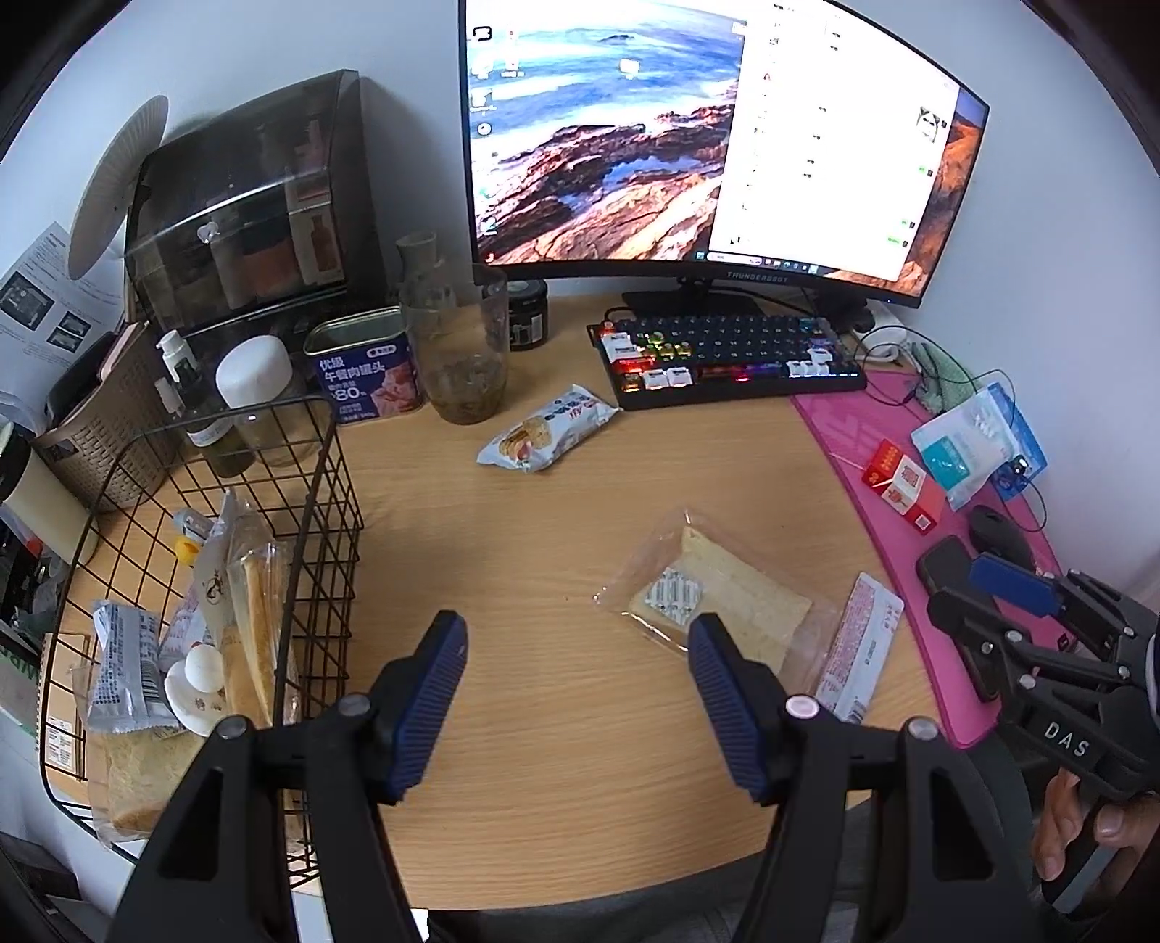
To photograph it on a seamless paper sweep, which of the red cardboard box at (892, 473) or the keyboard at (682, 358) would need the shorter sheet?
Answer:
the red cardboard box
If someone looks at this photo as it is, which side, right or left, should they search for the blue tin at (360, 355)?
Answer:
left
